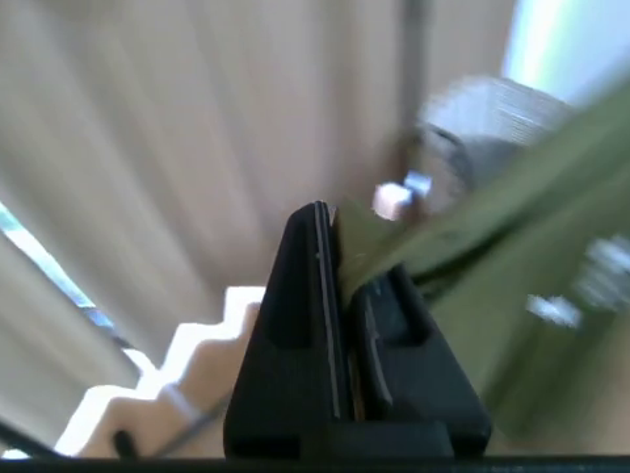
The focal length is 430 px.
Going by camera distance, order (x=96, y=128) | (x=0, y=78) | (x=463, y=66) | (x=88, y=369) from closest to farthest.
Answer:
(x=0, y=78)
(x=96, y=128)
(x=88, y=369)
(x=463, y=66)

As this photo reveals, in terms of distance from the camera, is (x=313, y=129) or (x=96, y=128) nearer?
(x=96, y=128)

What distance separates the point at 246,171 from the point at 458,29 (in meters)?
0.57

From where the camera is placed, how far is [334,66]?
2.619 ft

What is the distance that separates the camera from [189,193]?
745 mm

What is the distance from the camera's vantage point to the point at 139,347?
88.8 centimetres

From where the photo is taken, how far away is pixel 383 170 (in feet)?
3.46

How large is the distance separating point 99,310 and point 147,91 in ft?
1.35

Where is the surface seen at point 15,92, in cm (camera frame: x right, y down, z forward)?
(-37.0, -17.8, 50.8)

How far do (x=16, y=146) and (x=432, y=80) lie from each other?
828mm

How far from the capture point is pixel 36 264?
0.66 metres

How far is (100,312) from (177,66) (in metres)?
0.46

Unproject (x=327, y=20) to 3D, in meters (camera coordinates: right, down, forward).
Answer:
(0.021, -0.374, 0.738)

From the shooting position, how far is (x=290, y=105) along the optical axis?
0.79 m

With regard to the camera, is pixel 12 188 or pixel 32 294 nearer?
pixel 12 188

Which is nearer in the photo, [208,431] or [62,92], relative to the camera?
[62,92]

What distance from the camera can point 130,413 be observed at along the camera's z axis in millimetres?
984

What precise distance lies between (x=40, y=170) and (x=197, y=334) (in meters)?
0.52

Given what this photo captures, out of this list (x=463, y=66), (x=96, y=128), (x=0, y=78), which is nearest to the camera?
(x=0, y=78)

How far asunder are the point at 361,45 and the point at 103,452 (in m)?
1.05

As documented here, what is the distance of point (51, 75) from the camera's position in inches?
20.88

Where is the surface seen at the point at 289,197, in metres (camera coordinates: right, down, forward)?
(-0.056, -0.083, 0.916)

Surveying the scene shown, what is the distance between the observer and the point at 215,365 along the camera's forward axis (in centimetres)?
106.6
